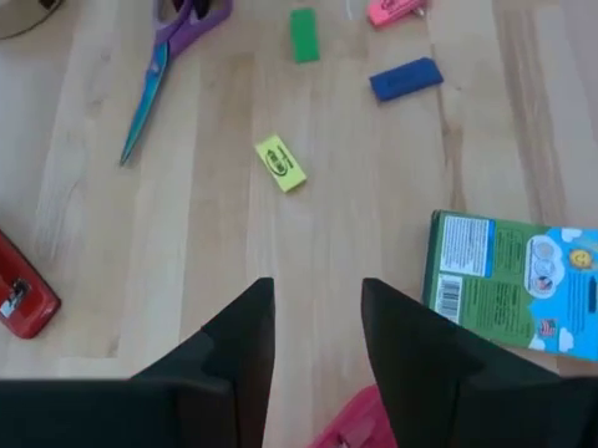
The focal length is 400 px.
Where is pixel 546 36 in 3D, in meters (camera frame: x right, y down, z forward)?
(0.177, -0.135, 0.296)

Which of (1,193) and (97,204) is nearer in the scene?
(97,204)

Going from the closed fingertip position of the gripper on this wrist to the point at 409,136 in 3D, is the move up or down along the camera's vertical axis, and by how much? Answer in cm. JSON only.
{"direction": "up", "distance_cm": 8.3}

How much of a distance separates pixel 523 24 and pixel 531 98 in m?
0.06

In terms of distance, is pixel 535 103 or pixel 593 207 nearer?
pixel 593 207

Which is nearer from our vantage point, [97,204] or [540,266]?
[540,266]

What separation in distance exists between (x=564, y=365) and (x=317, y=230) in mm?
165

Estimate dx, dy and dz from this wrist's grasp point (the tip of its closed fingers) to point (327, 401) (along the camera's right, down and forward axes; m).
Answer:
(0.011, 0.089, 0.138)

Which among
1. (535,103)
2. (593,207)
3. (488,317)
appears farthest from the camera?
(535,103)

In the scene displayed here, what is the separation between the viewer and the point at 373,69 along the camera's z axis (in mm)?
313

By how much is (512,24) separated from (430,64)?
69 millimetres

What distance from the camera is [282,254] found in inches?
11.06

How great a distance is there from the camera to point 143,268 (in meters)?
0.30

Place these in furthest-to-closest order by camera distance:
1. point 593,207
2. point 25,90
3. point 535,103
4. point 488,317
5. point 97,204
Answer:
point 25,90 → point 97,204 → point 535,103 → point 593,207 → point 488,317

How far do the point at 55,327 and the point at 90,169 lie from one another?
0.427 feet

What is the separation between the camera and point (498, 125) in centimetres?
28.2

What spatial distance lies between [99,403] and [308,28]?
347mm

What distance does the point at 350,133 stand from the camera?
0.30 meters

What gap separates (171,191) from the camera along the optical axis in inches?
12.29

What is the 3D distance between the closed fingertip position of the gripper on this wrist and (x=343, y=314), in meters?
0.16

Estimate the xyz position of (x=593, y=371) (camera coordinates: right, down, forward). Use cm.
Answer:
(16.4, 8.2, 22.8)

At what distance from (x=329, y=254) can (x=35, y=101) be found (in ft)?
1.03

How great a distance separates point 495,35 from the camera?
0.30m

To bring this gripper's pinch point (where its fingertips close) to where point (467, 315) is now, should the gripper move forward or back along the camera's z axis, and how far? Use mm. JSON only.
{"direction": "forward", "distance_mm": 113}

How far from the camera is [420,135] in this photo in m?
0.29

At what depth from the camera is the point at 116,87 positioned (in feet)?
1.16

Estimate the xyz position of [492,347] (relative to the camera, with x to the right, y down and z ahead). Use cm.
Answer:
(3.2, 2.1, 6.8)
